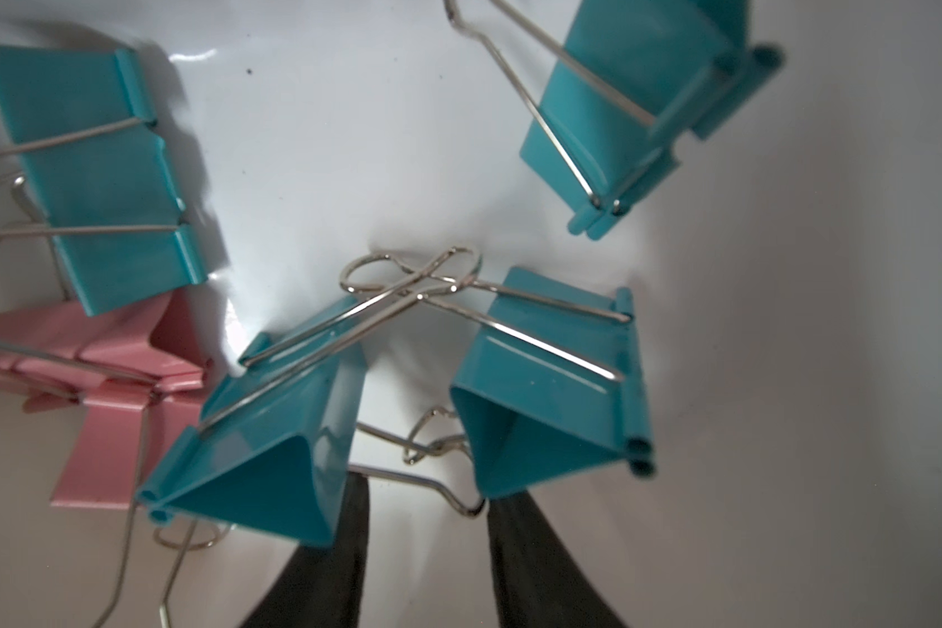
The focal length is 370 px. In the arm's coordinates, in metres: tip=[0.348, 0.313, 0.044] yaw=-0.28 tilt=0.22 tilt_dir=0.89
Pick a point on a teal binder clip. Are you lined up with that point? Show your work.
Teal binder clip: pixel (660, 68)
Going straight down, the gripper lands at: (417, 426)
Error right in the picture ≈ 0.033 m
Error up in the picture ≈ 0.089 m
Picture right, in the arm's axes = (cos(yaw), sin(yaw)) = (cos(-0.28), sin(-0.28)) = (0.961, -0.276)
Picture up, in the arm's axes = (-sin(yaw), cos(yaw)) = (0.276, 0.961)
Move = error right × picture right + error up × picture up = 0.033 × (0.961, -0.276) + 0.089 × (0.276, 0.961) = (0.056, 0.076) m
Target = tip + move = (0.348, 0.313) + (0.056, 0.076) = (0.404, 0.389) m
Distance to move = √(0.056² + 0.076²) = 0.094 m
Lined up (within 0.02 m)? 0.094 ≥ 0.02, so no
